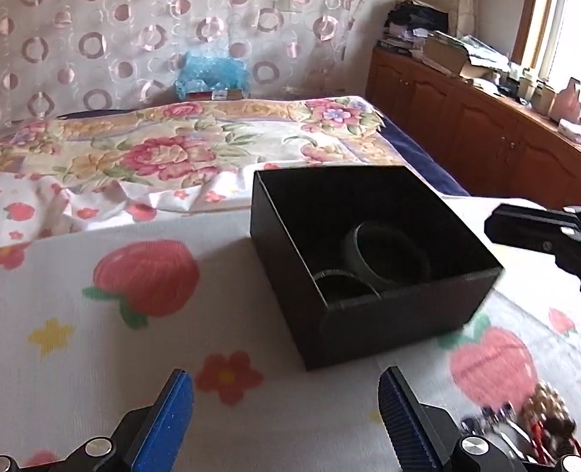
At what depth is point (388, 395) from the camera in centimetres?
9.9

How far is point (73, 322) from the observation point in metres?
0.198

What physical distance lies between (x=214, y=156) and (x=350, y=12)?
147.6cm

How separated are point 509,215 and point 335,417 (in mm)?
143

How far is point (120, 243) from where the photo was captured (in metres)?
0.261

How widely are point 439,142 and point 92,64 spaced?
181.0 centimetres

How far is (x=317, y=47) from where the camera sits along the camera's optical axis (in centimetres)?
191.1

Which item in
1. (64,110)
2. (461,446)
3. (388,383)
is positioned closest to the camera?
(461,446)

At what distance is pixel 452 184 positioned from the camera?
1.048 m

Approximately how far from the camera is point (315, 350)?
179 mm

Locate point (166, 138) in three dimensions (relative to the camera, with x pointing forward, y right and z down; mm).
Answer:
(1080, -386, -315)

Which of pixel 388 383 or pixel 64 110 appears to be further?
pixel 64 110

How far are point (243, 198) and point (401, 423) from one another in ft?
2.410

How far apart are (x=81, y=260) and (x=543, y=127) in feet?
4.942

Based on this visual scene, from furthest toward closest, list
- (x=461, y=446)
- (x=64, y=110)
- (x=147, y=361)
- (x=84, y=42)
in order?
(x=64, y=110) → (x=84, y=42) → (x=147, y=361) → (x=461, y=446)

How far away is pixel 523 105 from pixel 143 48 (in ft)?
6.147

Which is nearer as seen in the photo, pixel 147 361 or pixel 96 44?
pixel 147 361

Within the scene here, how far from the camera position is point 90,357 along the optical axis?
181 millimetres

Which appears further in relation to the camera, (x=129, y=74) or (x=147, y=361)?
(x=129, y=74)

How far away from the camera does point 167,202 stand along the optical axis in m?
0.773

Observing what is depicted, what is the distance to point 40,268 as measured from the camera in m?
0.229

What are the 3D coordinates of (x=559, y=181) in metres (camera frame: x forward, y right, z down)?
(1.095, 1.005, -0.240)

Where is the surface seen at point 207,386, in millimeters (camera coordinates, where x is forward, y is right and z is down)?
(178, -44, 79)
